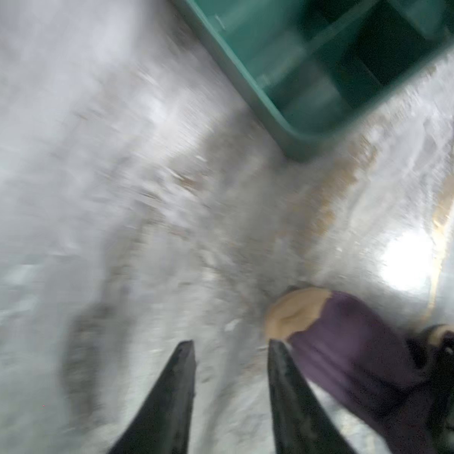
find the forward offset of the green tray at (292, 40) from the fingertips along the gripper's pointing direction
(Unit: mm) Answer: 254
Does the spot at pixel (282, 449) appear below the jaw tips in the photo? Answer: yes
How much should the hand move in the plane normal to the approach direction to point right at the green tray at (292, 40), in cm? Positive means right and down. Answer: [6.7, -12.1]
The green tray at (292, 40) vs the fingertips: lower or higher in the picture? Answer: higher
